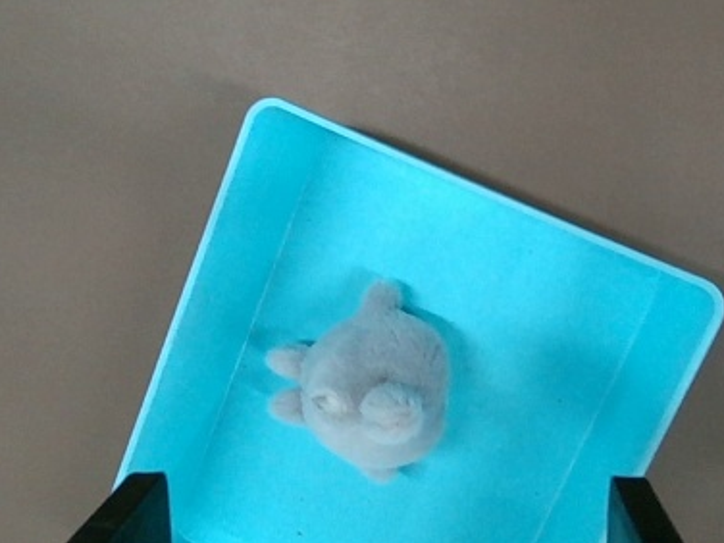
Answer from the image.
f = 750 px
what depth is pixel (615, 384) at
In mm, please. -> 434
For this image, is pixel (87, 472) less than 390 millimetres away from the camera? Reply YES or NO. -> NO
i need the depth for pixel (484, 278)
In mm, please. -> 445
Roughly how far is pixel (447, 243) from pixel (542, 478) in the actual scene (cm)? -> 15.7
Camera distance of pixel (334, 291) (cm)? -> 46.9
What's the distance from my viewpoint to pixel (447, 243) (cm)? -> 44.6
